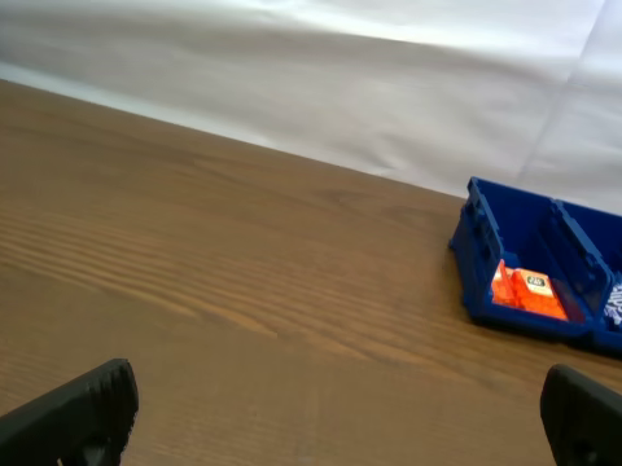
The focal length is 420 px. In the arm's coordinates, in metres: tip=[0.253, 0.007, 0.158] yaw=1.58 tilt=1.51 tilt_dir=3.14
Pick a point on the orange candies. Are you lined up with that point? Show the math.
Orange candies: at (530, 290)
Where the gripper would land, going straight down: below the picture
Offset right in the picture ~ 0.201 m
Offset up in the picture ~ 0.252 m
Picture right, in the arm's axes = (cos(yaw), sin(yaw)) = (cos(1.58), sin(1.58)) = (-0.009, 1.000)
Picture up, in the arm's axes = (-sin(yaw), cos(yaw)) = (-1.000, -0.009)
Move = offset right * picture right + offset up * picture up = 0.201 * (-0.009, 1.000) + 0.252 * (-1.000, -0.009) = (-0.254, 0.199) m
Target = tip + move = (0.253, 0.007) + (-0.254, 0.199) = (-0.001, 0.206) m
Length of the move = sqrt((-0.254)**2 + 0.199**2) = 0.323 m
Lined up (within 0.02 m)? 0.323 >= 0.02, so no
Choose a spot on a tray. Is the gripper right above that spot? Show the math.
Tray: at (534, 233)
Where the gripper would land, going straight down: below the picture
Offset right in the picture ~ 0.238 m
Offset up in the picture ~ 0.355 m
Picture right, in the arm's axes = (cos(yaw), sin(yaw)) = (cos(1.58), sin(1.58)) = (-0.009, 1.000)
Picture up, in the arm's axes = (-sin(yaw), cos(yaw)) = (-1.000, -0.009)
Move = offset right * picture right + offset up * picture up = 0.238 * (-0.009, 1.000) + 0.355 * (-1.000, -0.009) = (-0.357, 0.235) m
Target = tip + move = (0.253, 0.007) + (-0.357, 0.235) = (-0.104, 0.242) m
Length of the move = sqrt((-0.357)**2 + 0.235**2) = 0.427 m
Lined up (within 0.02 m)? 0.427 >= 0.02, so no
